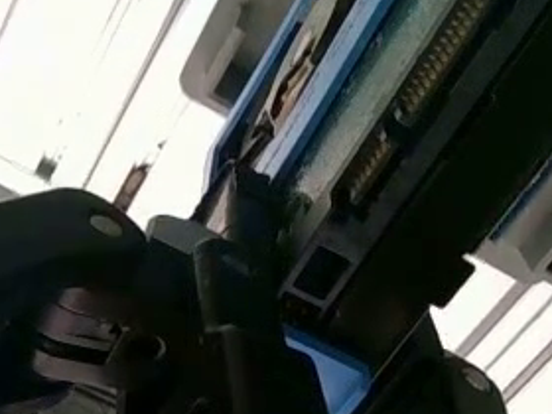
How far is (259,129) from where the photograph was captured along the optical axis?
0.184m

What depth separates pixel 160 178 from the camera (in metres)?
0.389

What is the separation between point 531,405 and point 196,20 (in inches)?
11.03

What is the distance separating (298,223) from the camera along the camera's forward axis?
0.132 meters

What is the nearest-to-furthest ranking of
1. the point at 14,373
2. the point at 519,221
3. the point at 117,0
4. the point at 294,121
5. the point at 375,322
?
the point at 14,373, the point at 375,322, the point at 294,121, the point at 117,0, the point at 519,221

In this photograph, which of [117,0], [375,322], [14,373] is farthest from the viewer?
[117,0]

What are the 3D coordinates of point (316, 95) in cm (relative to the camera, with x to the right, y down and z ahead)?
(0.8, -2.1, 15.2)

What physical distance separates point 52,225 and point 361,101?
5.5 cm

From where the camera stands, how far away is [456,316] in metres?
0.418

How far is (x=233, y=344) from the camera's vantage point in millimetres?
93

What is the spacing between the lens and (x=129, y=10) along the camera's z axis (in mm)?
356

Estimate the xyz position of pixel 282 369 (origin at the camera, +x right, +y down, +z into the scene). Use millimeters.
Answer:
(1, 20, 93)

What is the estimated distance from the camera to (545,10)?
0.108 metres

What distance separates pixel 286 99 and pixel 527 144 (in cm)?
7.4

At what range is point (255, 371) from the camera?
0.090m

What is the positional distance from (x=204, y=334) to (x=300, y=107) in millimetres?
73

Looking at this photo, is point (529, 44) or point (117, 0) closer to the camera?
point (529, 44)

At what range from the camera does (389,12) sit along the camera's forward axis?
5.50 inches

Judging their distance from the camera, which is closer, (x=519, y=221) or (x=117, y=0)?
(x=117, y=0)

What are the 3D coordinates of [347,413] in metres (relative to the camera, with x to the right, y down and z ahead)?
(0.012, 0.035, 0.129)

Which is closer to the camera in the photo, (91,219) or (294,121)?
(91,219)

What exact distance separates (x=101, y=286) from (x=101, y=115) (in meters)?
0.282

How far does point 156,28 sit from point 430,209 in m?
0.264
